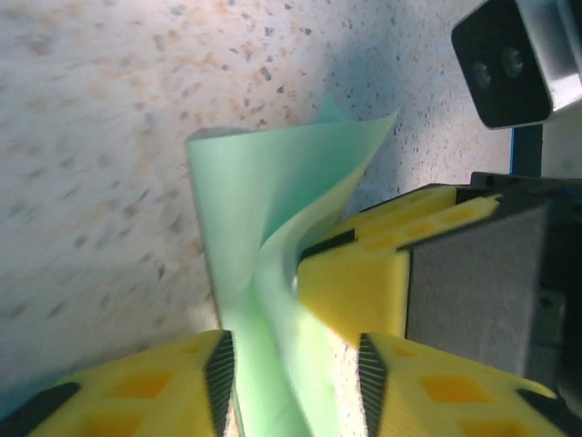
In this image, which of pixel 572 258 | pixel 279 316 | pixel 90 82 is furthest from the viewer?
pixel 279 316

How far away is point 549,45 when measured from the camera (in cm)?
9.9

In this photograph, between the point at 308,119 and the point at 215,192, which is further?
the point at 308,119

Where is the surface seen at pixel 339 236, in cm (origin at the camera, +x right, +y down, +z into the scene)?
(1.8, 0.7, 12.8)

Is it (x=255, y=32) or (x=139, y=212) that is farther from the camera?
(x=255, y=32)

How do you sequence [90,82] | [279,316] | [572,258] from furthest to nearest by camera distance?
[279,316], [572,258], [90,82]

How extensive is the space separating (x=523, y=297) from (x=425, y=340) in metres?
0.03

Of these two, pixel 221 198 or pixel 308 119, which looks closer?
pixel 221 198

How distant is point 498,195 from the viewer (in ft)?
0.34

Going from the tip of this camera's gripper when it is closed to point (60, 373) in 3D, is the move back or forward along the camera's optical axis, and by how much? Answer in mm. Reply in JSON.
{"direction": "back", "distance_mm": 23}

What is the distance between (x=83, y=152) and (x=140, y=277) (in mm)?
30

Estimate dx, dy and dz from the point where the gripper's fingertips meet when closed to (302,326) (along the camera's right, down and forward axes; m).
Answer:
(0.003, 0.005, 0.037)

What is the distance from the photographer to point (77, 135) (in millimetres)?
69

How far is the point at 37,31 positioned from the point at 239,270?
0.237 ft

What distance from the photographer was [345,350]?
16.1 cm

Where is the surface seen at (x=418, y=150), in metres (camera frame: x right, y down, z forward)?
(0.077, -0.041, 0.214)

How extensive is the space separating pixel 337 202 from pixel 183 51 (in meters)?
0.08

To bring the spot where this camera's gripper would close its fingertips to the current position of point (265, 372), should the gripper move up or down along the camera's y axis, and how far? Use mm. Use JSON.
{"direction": "down", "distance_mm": 18}

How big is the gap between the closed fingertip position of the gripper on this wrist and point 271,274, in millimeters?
29

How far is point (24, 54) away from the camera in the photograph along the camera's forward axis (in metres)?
0.06

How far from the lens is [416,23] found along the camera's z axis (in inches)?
7.74

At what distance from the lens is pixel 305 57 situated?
0.12 metres

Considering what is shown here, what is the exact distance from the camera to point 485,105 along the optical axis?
0.13m

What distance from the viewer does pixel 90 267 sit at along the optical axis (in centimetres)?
7.3

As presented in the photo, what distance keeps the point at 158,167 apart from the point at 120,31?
2.9cm

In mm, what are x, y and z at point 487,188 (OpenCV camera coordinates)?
(70, -11, 125)

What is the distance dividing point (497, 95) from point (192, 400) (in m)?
0.13
